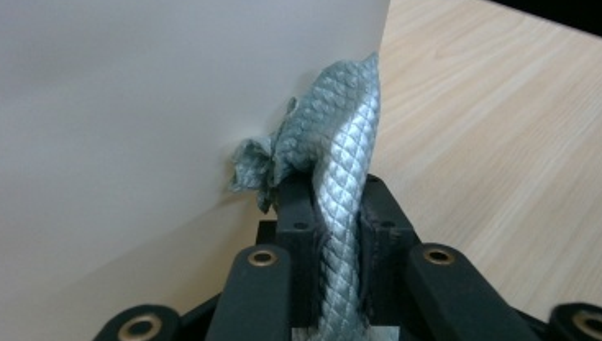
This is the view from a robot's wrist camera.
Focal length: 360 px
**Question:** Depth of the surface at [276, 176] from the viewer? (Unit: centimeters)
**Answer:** About 10.0 cm.

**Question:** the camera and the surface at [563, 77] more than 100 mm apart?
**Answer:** yes

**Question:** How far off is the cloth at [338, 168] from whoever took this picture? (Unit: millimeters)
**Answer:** I'd estimate 91 mm.

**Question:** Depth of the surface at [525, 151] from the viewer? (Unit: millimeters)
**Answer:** Estimated at 216 mm.

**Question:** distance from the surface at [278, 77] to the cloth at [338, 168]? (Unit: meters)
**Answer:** I get 0.027 m.

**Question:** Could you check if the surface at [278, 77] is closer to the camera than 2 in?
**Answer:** no

